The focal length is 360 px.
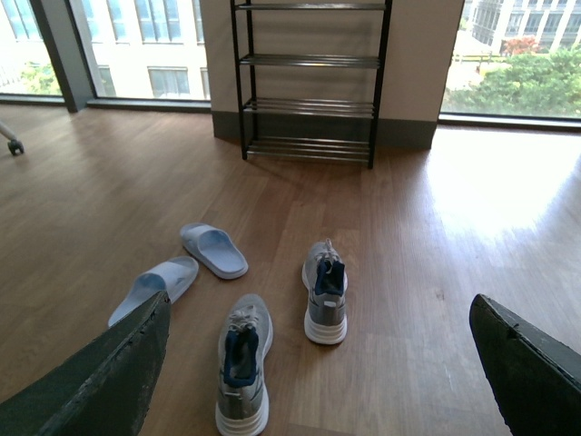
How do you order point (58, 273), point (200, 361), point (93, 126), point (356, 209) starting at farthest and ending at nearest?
point (93, 126), point (356, 209), point (58, 273), point (200, 361)

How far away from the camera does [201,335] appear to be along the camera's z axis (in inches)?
28.80

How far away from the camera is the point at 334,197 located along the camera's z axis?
3.928 ft

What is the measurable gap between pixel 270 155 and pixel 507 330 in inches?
57.49

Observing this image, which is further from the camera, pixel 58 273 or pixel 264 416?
pixel 58 273

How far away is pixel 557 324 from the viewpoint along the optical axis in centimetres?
73.7

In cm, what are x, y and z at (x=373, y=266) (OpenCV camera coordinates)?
(20.5, 11.0, 89.6)

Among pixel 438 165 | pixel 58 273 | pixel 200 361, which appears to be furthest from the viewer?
pixel 438 165

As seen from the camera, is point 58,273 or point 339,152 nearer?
point 58,273

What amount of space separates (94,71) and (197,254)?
1665mm

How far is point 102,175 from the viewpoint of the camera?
135.3cm

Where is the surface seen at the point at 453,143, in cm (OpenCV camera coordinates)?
(72.9, -35.0, 161.1)

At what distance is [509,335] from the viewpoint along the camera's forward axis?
0.083 m

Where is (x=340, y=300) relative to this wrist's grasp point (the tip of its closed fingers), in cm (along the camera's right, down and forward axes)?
(8.5, 12.1, 56.6)

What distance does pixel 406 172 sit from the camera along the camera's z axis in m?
1.360

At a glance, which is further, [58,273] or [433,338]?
[58,273]

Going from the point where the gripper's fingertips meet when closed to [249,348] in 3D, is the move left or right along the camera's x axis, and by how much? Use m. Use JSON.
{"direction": "left", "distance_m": 0.070}

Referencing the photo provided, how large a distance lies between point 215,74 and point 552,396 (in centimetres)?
161.0

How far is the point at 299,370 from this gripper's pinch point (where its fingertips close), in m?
0.617

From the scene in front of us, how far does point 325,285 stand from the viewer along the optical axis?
0.667 metres

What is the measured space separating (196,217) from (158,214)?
12.4 centimetres

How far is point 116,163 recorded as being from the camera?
56.74 inches

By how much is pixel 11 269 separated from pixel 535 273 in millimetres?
1296

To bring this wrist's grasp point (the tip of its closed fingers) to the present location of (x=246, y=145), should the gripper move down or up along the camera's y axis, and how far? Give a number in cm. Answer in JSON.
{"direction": "up", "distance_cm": 33.2}

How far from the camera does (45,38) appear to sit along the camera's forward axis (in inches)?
70.63

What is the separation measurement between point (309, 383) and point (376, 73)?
3.552 feet

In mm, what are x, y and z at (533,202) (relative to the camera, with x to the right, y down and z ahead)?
(795, -66, 1175)
